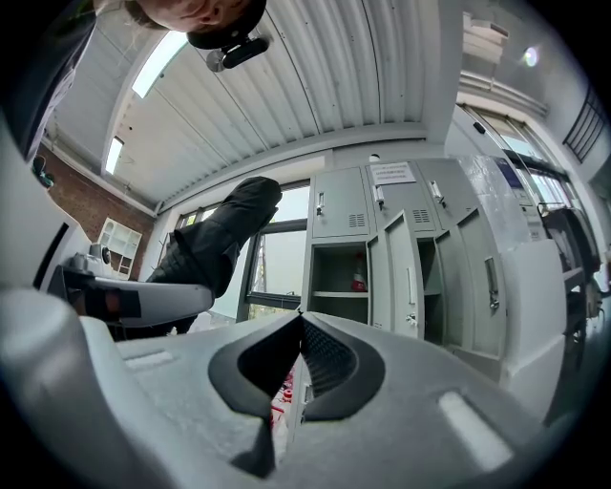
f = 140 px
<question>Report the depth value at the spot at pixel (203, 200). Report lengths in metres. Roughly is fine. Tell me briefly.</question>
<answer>About 2.3 metres.</answer>
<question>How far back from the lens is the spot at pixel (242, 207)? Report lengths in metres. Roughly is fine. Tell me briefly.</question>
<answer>Close to 0.2 metres.</answer>
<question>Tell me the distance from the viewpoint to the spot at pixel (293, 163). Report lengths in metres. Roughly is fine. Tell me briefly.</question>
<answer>I'd say 1.6 metres.</answer>
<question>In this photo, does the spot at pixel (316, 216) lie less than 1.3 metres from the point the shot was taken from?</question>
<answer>yes</answer>
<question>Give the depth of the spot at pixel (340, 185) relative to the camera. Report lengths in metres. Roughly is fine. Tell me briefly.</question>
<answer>Depth: 0.7 metres.</answer>
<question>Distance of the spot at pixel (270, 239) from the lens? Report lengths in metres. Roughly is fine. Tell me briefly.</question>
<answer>About 1.8 metres from the camera.</answer>
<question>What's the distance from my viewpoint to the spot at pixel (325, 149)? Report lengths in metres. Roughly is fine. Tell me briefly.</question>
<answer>Its depth is about 1.5 metres.</answer>
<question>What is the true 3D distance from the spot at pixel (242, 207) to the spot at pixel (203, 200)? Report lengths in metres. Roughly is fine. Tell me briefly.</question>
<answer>approx 2.9 metres</answer>
